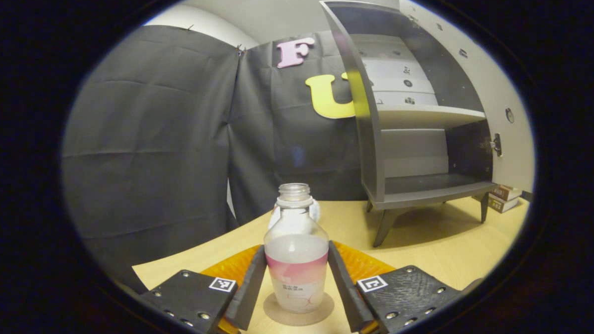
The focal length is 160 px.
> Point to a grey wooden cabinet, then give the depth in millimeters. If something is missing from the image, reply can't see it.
(417, 133), 441 millimetres
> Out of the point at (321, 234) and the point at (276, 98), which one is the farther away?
Ranking the point at (321, 234) and the point at (276, 98) by depth, the farther comes out as the point at (276, 98).
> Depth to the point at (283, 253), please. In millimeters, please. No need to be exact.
The point at (283, 253) appears at a camera distance of 108 millimetres.
